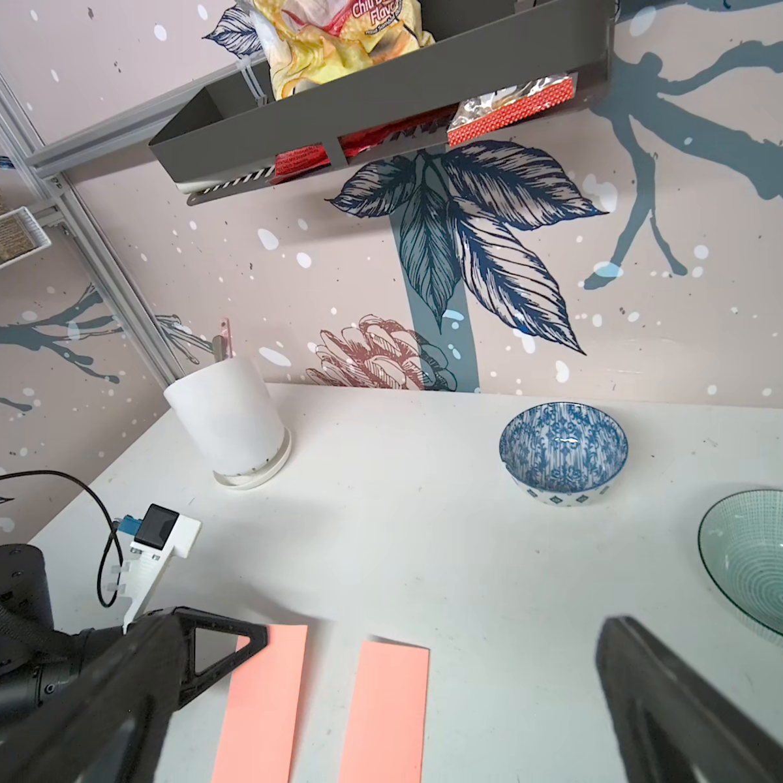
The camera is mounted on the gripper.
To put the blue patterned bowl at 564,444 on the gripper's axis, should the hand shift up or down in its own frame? down
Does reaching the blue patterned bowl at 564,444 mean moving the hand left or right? right
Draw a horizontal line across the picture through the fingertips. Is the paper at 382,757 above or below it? below
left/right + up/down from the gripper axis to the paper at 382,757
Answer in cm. left by 1 cm, down by 29 cm
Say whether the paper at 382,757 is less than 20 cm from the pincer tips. nope
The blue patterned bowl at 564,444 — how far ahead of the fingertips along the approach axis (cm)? 35 cm
